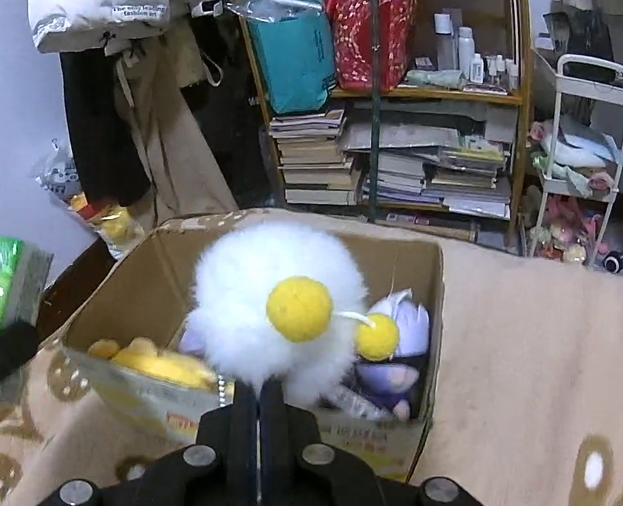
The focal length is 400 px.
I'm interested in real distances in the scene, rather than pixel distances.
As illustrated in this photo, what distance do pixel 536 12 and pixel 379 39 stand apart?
1.763 ft

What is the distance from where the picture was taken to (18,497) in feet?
0.77

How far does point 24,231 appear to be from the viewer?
37.23 inches

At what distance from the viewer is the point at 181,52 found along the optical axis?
901mm

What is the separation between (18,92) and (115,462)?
3.575 ft

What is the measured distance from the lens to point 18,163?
88.7 cm

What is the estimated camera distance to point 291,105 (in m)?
0.95

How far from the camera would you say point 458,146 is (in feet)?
3.11

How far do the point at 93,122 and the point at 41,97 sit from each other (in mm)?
294

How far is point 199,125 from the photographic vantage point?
1.04m

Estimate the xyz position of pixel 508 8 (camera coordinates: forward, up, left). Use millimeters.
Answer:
(830, 662, -560)

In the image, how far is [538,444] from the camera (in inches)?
9.59

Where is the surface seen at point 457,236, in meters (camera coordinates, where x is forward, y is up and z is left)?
(1.053, 0.050, -0.410)

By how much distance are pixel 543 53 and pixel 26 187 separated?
56.35 inches

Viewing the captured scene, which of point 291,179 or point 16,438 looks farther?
point 291,179

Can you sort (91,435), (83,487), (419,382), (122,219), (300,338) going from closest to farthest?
1. (83,487)
2. (300,338)
3. (419,382)
4. (91,435)
5. (122,219)

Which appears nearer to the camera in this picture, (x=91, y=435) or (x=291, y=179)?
(x=91, y=435)

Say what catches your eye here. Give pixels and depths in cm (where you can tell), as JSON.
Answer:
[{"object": "yellow plush", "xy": [155, 360], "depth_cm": 24.6}, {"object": "white cart", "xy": [584, 152], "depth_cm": 70.7}, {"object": "purple plush", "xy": [406, 345]}]
